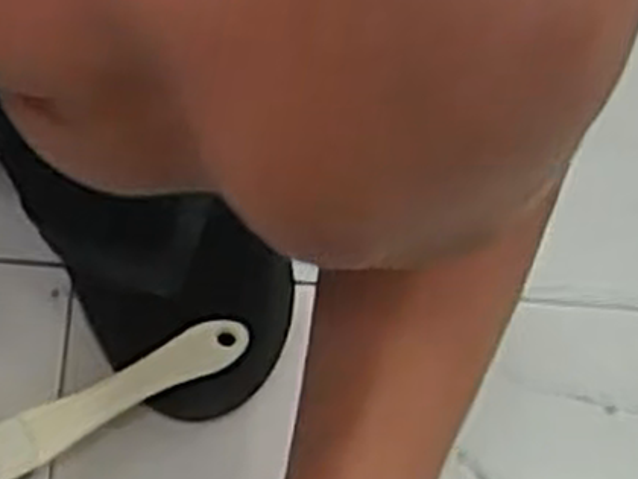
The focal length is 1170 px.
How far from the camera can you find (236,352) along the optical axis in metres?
0.551

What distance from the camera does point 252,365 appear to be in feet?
1.864

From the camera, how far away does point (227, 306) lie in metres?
0.554

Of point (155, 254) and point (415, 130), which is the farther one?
point (155, 254)

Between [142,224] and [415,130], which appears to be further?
[142,224]

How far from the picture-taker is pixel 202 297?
0.552 metres

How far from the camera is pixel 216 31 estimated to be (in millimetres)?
198

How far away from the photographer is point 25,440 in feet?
1.700

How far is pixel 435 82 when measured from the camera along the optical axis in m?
0.199

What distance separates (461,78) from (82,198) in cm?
40.6

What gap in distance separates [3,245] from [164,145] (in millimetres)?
372

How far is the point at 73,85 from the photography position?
258 millimetres

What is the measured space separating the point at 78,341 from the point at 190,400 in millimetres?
68

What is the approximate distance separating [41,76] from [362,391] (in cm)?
19.6

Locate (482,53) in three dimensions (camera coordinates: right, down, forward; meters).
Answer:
(0.027, -0.031, 0.200)

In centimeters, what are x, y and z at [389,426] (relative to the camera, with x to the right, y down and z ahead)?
(2.4, 6.4, 41.4)

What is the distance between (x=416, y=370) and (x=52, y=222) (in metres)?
0.239

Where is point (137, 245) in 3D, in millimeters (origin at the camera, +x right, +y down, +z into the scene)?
(-88, 3, 566)

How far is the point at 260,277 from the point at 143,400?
0.083 meters

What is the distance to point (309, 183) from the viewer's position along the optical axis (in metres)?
0.221
